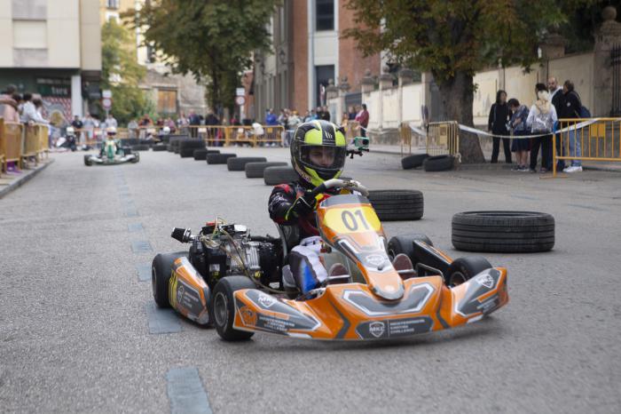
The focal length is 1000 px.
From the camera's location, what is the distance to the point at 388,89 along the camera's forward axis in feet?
143

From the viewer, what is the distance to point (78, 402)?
419 centimetres

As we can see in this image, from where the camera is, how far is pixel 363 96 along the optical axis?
156 ft

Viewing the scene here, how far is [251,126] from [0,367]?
45.8 meters

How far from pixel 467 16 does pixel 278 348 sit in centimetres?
1845

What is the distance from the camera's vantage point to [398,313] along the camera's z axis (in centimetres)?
482

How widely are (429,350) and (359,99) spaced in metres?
44.1

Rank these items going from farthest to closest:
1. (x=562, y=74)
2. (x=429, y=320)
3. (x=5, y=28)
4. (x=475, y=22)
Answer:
1. (x=5, y=28)
2. (x=562, y=74)
3. (x=475, y=22)
4. (x=429, y=320)

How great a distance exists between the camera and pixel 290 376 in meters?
4.50

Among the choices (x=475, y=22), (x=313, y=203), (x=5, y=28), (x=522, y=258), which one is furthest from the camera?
(x=5, y=28)

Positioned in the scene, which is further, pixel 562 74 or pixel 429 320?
pixel 562 74

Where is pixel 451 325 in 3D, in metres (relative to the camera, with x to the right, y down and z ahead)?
(0.70, 0.59, 5.00)

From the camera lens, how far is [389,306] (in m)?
4.85

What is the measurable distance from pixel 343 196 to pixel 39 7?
57.9 metres

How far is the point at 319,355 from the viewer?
4.87 meters

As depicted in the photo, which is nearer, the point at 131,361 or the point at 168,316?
the point at 131,361

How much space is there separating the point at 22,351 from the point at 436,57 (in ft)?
62.4

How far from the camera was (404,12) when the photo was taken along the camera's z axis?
22969 mm

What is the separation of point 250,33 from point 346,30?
2999cm

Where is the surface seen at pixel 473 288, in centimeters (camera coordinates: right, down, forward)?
(85, 42, 521)

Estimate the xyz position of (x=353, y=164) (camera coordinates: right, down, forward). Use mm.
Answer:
(1170, -1146, 27219)

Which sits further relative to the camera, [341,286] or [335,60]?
[335,60]

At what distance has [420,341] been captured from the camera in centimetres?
509
